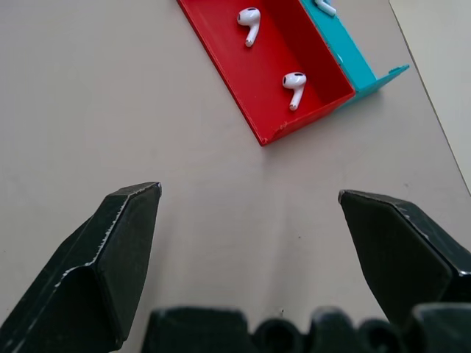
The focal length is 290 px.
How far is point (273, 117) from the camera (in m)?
0.211
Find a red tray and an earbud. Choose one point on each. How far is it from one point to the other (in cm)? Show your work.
Red tray: at (288, 45), depth ≈ 23.4 cm
Earbud: at (249, 16), depth ≈ 21.9 cm
Offset in the image plane ≈ 3.7 cm
Depth offset = 23.4 - 21.9 = 1.5 cm
Distance = √(offset in the image plane² + depth offset²) = √(3.7² + 1.5²) = 4.0 cm
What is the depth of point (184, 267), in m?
0.163
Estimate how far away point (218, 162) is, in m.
0.195
